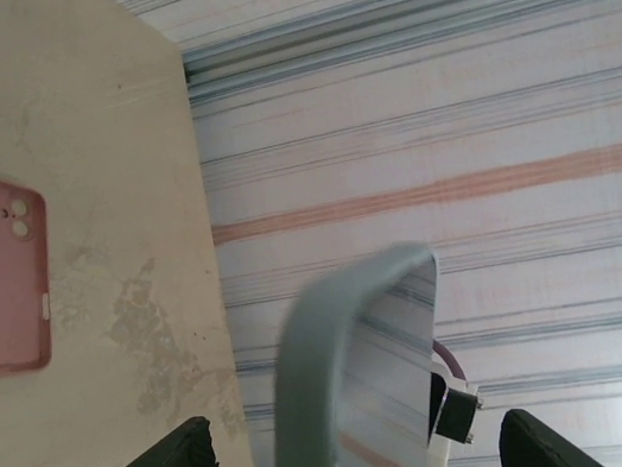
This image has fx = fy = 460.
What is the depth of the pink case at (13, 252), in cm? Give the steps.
Real span ~ 15.1 cm
Opposite edges: (13, 184), (13, 373)
Apparent span = 373 - 184 = 189 px
Distance from the camera = focal length * real span / apparent span = 460 * 15.1 / 189 = 36.8 cm
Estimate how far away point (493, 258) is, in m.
0.677
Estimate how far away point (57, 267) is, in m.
0.407
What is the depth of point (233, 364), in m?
0.687
